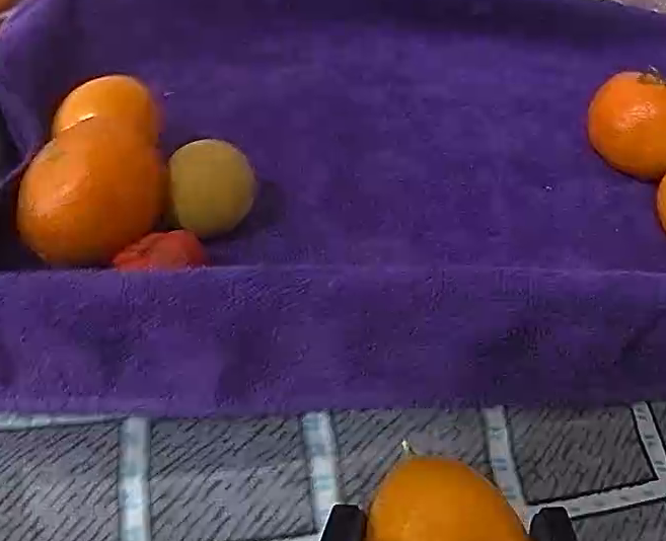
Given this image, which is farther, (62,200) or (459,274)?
(62,200)

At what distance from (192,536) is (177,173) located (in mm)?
92

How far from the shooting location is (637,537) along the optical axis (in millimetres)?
119

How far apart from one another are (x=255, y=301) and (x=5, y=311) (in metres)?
0.05

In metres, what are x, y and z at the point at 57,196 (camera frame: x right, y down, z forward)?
(-0.070, -0.020, 0.146)

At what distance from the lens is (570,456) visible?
13.7cm

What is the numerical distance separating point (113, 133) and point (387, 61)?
0.14 m

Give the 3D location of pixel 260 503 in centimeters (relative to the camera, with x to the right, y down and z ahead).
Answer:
(-1.6, 4.8, 12.4)

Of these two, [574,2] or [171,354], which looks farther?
[574,2]

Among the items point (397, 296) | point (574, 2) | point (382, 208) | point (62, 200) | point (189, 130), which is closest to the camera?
point (397, 296)

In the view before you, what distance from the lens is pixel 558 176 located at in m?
0.21

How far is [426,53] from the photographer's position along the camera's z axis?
0.876 ft

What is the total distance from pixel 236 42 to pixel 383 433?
0.19m

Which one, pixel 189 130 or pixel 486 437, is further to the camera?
pixel 189 130

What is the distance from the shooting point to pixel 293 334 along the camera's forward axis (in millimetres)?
126

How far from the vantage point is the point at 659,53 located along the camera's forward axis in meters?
0.27

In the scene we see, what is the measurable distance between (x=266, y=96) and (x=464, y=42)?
10.4 centimetres

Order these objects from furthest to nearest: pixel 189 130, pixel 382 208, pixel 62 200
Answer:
pixel 189 130, pixel 382 208, pixel 62 200

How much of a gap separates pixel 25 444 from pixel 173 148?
111mm

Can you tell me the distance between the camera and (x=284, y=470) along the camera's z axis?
0.13m

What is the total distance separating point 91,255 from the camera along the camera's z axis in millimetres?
150

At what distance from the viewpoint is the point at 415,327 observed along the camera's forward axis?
127 mm

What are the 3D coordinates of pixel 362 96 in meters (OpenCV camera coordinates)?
(0.010, -0.068, 0.236)
